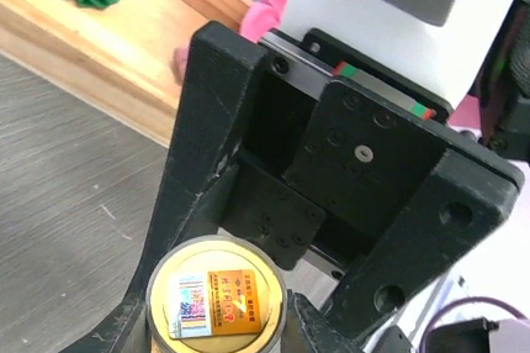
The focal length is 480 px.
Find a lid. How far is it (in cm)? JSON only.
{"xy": [206, 263], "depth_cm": 13.7}
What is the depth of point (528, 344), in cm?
37.1
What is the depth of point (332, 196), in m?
0.165
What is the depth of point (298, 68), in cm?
14.6
